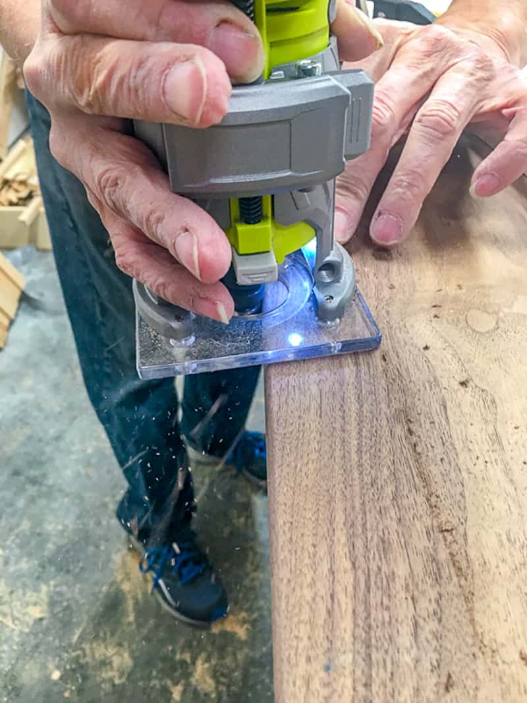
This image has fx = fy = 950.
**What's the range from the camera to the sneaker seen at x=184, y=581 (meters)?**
Close to 1.714 m.

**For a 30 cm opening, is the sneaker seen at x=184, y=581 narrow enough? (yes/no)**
Yes.

